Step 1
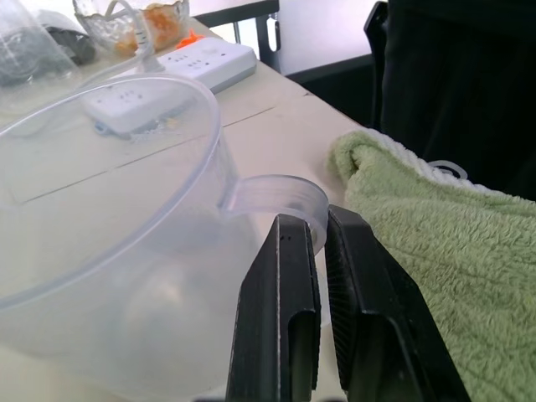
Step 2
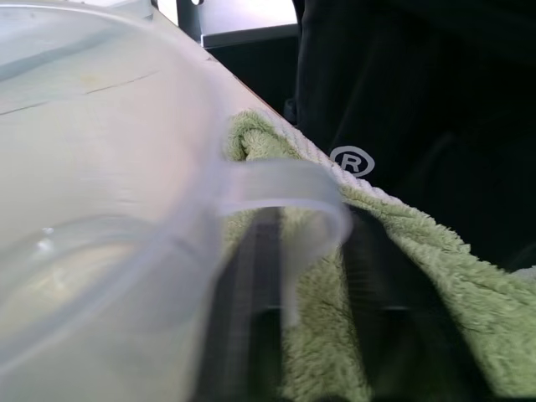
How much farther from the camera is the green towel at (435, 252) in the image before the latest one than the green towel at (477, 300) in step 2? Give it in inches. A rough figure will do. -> 2 inches.
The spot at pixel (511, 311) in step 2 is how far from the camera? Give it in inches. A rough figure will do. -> ~3 inches.
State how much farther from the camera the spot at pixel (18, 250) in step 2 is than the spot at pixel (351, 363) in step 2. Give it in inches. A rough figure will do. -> ~3 inches.
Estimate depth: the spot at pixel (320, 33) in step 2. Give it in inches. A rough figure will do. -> ~12 inches.
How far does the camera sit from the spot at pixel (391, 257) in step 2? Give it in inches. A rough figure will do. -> ~3 inches.
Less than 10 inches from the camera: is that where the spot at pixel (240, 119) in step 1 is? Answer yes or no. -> No.
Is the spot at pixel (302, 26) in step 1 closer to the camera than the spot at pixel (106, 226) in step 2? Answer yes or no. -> No.
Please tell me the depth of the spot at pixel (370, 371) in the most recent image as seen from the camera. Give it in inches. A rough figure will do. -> ~3 inches.
